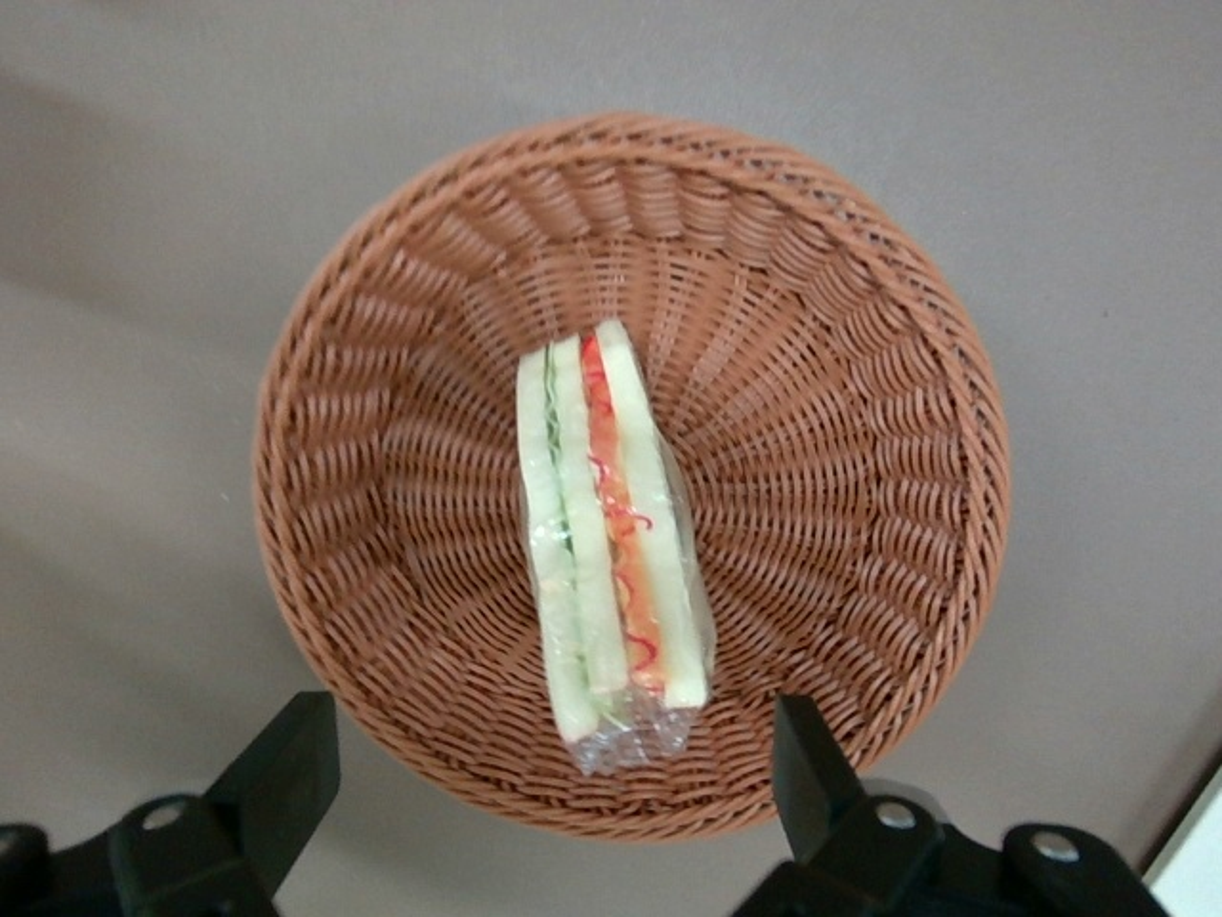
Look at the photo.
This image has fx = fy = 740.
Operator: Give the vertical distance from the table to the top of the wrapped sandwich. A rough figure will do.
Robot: 131 millimeters
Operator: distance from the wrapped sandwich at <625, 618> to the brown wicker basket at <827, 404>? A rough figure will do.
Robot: 137 millimeters
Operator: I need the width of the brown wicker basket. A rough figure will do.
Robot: 287 millimeters
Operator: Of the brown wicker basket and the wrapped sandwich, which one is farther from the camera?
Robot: The brown wicker basket
